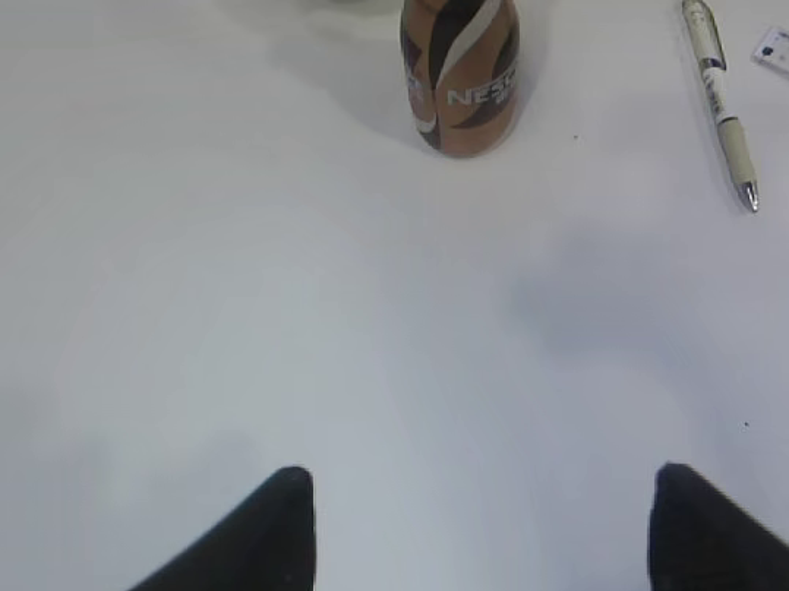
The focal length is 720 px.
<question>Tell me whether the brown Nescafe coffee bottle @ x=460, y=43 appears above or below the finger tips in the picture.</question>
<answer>above</answer>
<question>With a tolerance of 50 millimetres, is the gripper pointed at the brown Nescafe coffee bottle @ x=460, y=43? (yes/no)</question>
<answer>no</answer>
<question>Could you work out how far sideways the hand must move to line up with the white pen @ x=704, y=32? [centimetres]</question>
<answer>right by 13.1 centimetres</answer>
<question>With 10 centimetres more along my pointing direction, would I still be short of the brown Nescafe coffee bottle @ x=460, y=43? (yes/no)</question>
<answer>yes</answer>
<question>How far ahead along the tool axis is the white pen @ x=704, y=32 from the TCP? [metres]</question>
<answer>0.353 metres</answer>
